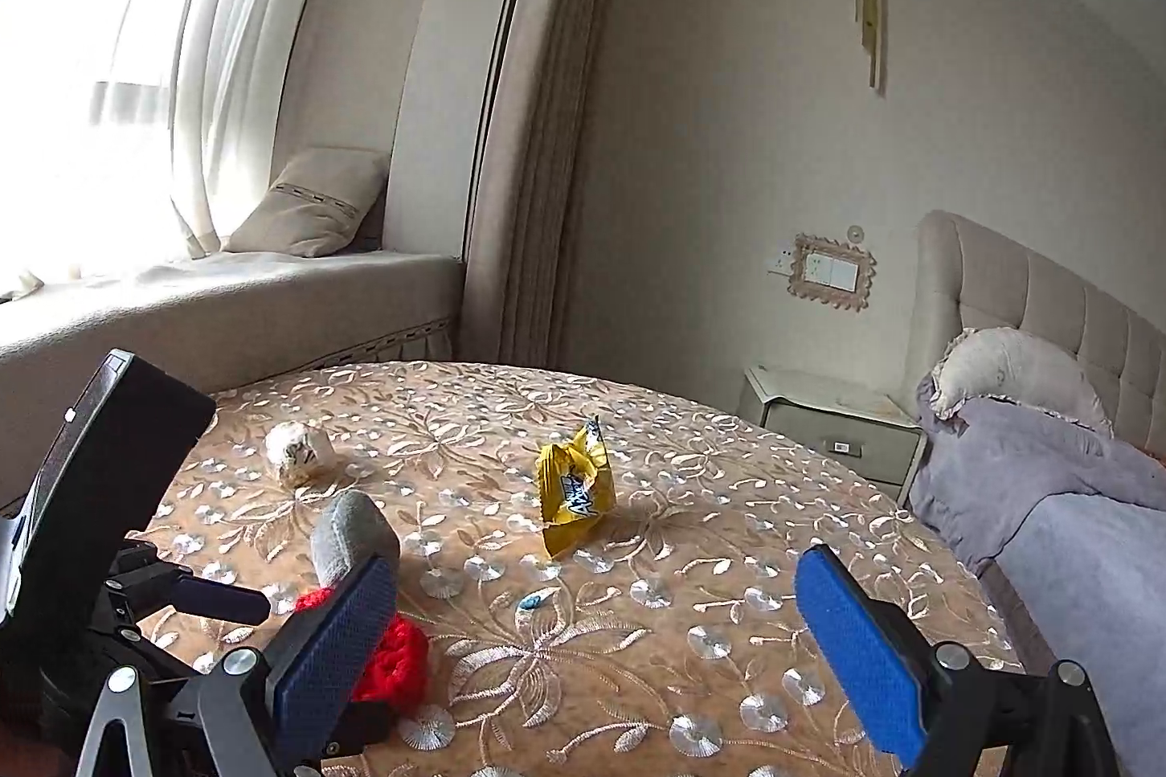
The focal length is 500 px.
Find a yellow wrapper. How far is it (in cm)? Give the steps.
Position in the image: (572, 474)
Endpoints: (537, 490), (612, 481)
Span in the image = sqrt((612 - 537)**2 + (490 - 481)**2) = 76 px
Actual span ~ 4.8 cm
Distance from the camera = focal length * actual span / span in the image = 500 * 4.8 / 76 = 31.6 cm
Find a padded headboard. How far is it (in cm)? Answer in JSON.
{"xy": [979, 278], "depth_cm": 111.7}
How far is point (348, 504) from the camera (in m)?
0.228
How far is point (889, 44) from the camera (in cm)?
101.4
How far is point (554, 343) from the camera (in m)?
1.364
